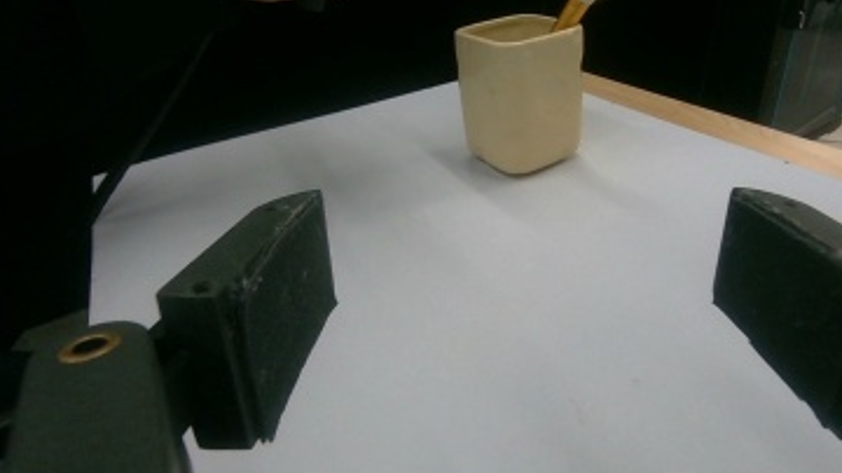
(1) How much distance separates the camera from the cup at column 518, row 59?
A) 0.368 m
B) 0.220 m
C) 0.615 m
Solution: A
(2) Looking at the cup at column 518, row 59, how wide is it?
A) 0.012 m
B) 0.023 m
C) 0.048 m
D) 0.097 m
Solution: D
